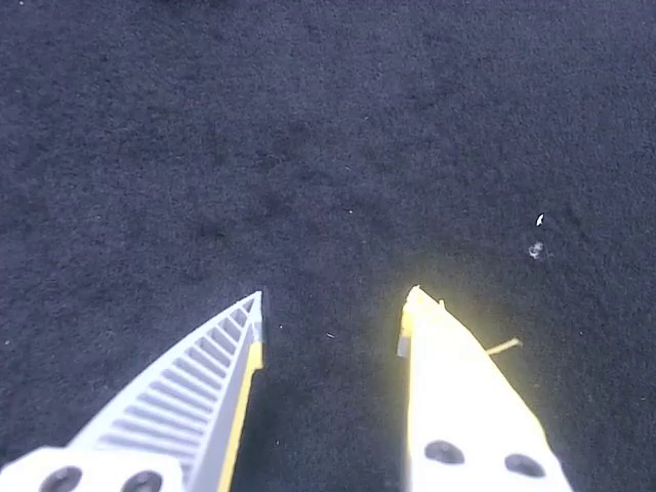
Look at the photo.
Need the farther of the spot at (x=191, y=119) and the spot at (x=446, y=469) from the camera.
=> The spot at (x=191, y=119).
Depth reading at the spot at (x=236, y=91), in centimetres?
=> About 18.5 centimeters.
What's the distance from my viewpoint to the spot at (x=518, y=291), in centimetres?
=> About 21.4 centimeters.
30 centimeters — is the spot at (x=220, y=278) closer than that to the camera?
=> Yes.
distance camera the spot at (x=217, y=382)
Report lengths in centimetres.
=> About 9.7 centimeters.
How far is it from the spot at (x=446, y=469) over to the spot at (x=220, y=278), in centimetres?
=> About 10.9 centimeters.
